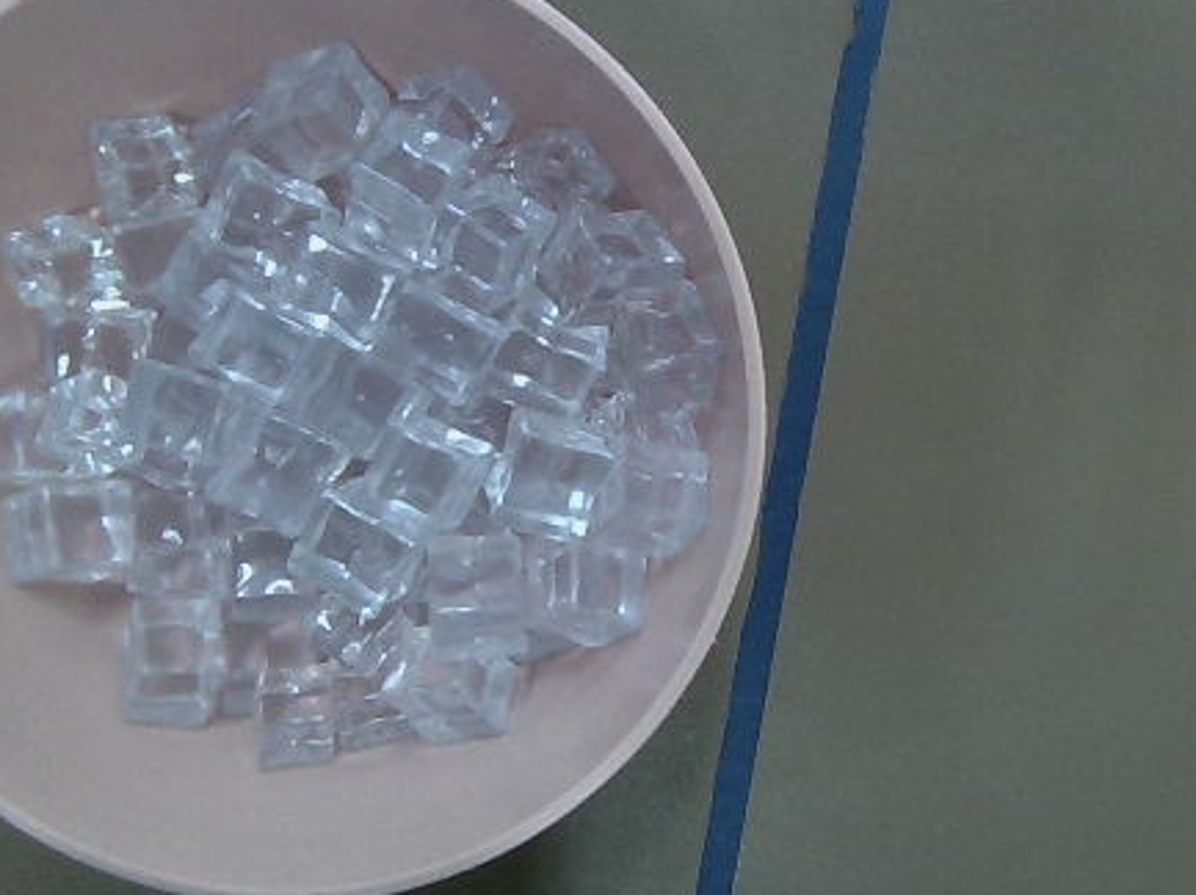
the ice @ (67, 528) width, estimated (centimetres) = 3
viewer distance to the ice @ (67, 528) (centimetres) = 31
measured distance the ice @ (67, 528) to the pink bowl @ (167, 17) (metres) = 0.12
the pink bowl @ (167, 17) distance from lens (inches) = 11
